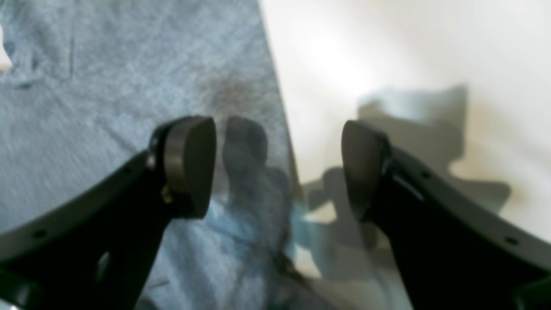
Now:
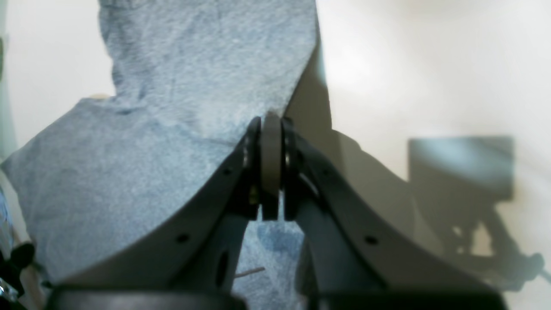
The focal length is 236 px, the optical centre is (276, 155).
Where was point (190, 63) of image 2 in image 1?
[90, 16]
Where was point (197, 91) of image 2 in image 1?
[103, 57]
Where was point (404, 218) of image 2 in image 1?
hidden
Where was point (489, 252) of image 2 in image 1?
hidden
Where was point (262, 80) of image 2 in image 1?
[184, 42]
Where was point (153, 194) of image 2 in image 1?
[72, 186]
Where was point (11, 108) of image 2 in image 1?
out of view
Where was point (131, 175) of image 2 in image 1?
[42, 163]
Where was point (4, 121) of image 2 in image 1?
out of view
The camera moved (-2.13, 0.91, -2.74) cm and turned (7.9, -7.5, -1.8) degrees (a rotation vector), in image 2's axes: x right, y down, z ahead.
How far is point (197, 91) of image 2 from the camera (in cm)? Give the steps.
In image 1: (103, 57)
Lens distortion: small
With the camera's turn undone = (103, 57) rotated by (-7.9, 7.5, 1.8) degrees = (155, 95)
Disparity in x = 155 − 197 = -42 px
Pixels from centre = 155 − 276 = -121 px
Depth = (focal length × move right − pixels from centre × move ahead) ÷ disparity = (236 × (-2.13) − (-121) × (-2.74)) ÷ (-42) = (-502.68 − 331.54) ÷ (-42) = -834.22 ÷ (-42) = 19.9 cm
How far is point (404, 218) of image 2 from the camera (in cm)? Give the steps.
In image 1: hidden, so can't triangulate
Depth ≈ 14.1 cm
